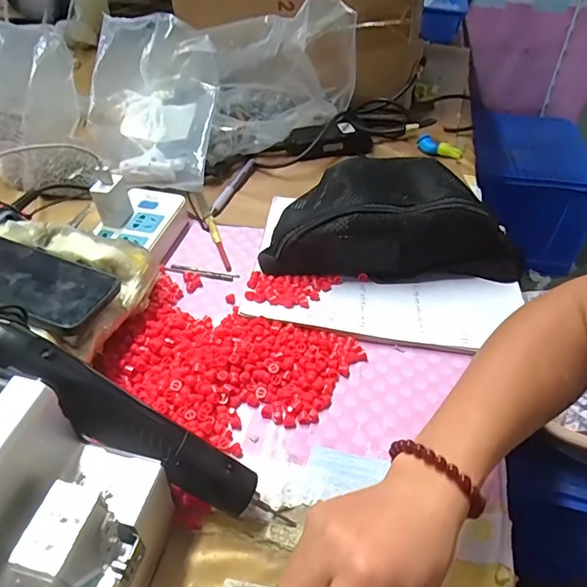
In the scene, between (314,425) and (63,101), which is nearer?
(314,425)

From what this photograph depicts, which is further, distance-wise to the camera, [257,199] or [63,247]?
[257,199]

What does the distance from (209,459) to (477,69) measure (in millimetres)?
2518

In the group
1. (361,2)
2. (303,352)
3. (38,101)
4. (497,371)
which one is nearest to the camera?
(497,371)

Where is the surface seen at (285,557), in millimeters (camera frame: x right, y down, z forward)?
(-6, 184, 340)

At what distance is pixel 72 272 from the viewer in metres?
0.45

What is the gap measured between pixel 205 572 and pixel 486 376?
0.23 meters

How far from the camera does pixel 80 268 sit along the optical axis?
0.45 metres

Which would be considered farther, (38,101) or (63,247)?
(38,101)

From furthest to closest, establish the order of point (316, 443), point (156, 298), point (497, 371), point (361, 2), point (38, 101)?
1. point (361, 2)
2. point (38, 101)
3. point (156, 298)
4. point (316, 443)
5. point (497, 371)

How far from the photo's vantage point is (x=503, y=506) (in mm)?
369

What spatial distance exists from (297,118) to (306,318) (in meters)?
0.44

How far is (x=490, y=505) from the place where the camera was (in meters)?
0.37

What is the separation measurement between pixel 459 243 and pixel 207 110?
1.314ft

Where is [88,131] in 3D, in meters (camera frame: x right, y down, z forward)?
(-0.299, -0.235, 0.709)

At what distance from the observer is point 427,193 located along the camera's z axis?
1.769ft

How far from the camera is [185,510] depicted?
0.36 m

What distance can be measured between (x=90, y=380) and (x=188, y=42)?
21.11 inches

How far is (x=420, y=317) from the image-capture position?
507mm

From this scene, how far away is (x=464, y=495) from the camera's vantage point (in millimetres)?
271

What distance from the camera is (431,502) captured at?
0.27 meters

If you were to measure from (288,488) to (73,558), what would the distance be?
6.54 inches

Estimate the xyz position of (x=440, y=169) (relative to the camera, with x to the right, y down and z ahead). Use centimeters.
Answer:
(17.2, -14.5, 56.9)
